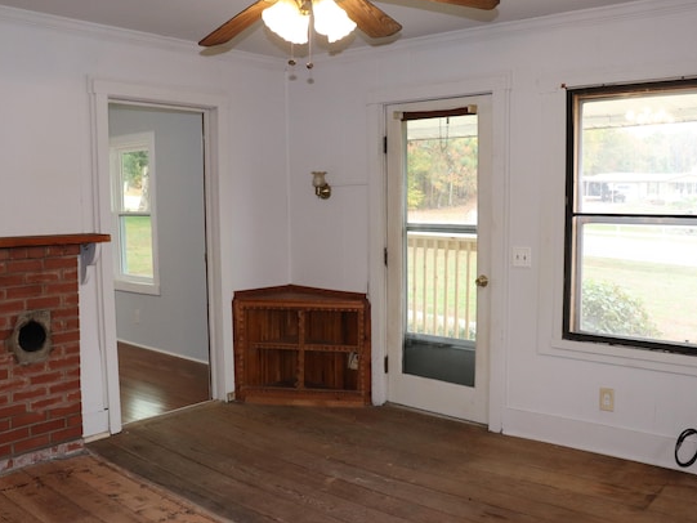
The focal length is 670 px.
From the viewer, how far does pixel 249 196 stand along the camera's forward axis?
15.6 ft

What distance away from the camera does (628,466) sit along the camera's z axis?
3482 millimetres

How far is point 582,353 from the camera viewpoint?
369 centimetres

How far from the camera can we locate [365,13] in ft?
8.02

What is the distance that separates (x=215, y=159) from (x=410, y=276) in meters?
1.52

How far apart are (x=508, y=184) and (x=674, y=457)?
171cm

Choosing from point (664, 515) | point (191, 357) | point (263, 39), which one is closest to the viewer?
point (664, 515)

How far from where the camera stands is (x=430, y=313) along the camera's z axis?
14.3 ft

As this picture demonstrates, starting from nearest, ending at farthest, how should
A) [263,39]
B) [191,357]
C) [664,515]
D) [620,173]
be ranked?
[664,515] < [620,173] < [263,39] < [191,357]

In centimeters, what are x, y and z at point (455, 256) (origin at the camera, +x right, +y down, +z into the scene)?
(67, -3, 423)

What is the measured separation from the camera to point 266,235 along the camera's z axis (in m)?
4.86

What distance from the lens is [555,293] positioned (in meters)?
3.76

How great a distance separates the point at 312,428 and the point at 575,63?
2.60m

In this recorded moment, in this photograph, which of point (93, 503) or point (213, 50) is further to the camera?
point (213, 50)

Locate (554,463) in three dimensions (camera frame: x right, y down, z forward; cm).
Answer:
(110, 107, 356)

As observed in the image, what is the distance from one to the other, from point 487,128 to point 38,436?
305 cm

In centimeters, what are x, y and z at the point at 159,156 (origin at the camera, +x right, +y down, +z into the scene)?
(-162, -90, 581)

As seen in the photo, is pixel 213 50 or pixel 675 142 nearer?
pixel 675 142

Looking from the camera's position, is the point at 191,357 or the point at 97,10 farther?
the point at 191,357

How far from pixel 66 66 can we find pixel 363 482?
276 centimetres

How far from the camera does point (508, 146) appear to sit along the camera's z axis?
3.88 metres

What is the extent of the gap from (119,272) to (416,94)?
3.58 metres

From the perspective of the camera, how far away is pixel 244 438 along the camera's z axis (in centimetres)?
399
